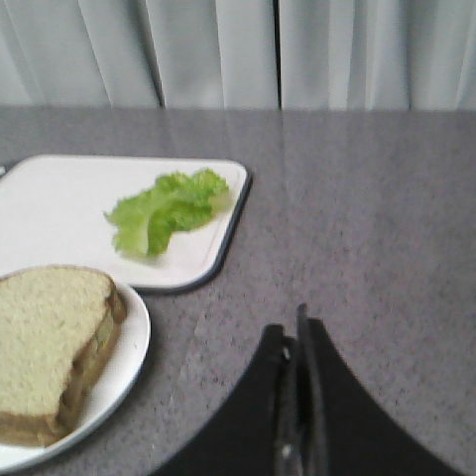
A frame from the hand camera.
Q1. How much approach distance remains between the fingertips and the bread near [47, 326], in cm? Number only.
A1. 21.5

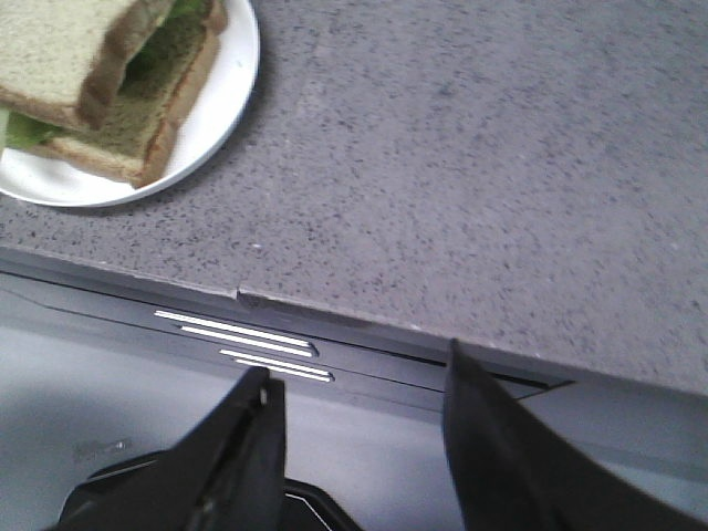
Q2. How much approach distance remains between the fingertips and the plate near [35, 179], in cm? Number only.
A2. 20.4

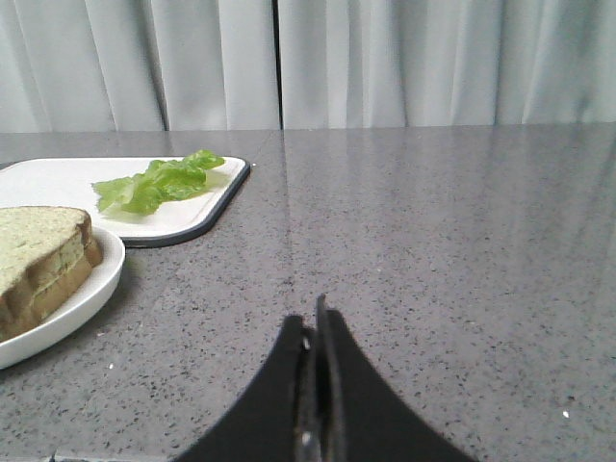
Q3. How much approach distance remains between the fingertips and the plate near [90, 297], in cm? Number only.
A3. 14.7

